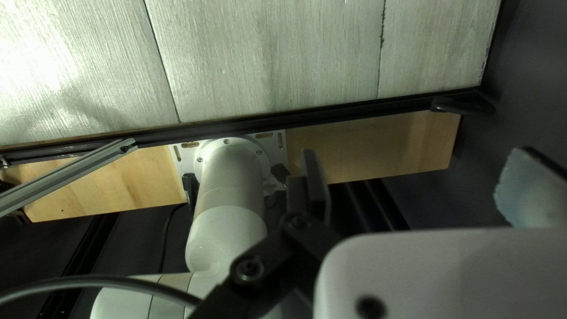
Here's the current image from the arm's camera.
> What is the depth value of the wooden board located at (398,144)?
Maybe 539 millimetres.
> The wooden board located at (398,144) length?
Maybe 285 millimetres.
